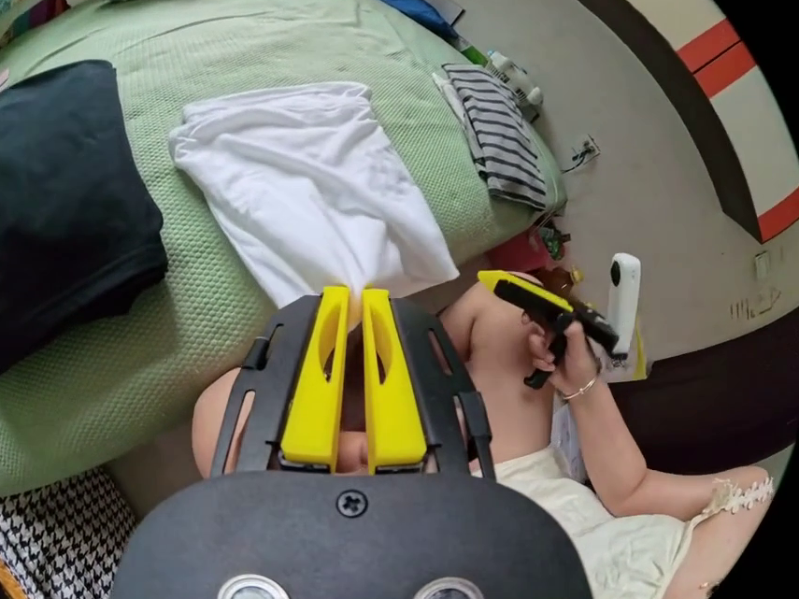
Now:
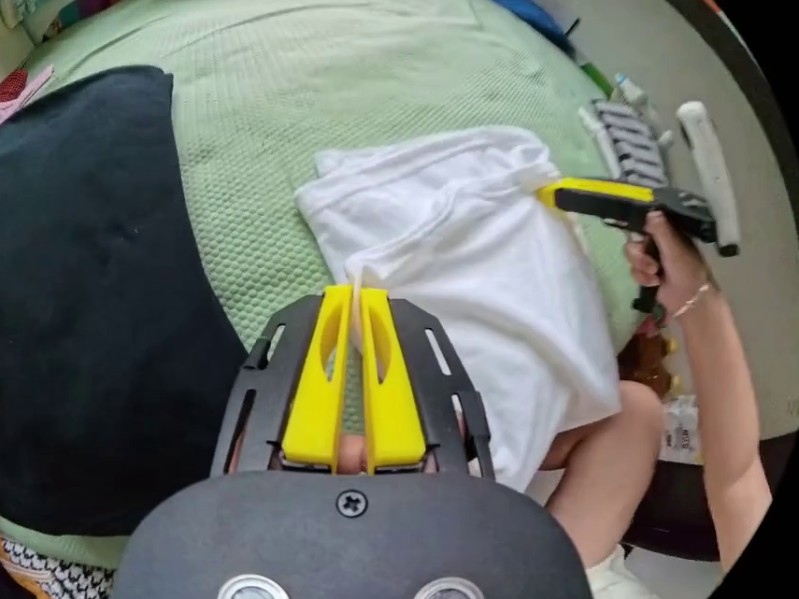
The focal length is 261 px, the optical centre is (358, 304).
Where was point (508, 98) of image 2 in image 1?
[357, 69]
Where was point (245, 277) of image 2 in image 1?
[155, 172]
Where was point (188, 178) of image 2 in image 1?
[124, 127]
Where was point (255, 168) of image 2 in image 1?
[166, 119]
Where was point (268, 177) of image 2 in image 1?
[173, 122]
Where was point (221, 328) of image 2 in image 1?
[137, 179]
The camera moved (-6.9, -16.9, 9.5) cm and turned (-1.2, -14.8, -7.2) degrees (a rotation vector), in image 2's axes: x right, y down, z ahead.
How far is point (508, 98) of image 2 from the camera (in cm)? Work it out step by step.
Same point in image 1: (357, 69)
Lens distortion: too large to triangulate
Estimated depth: about 29.2 cm
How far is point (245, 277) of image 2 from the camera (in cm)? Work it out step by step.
Same point in image 1: (155, 172)
Lens distortion: too large to triangulate
Estimated depth: about 19.0 cm
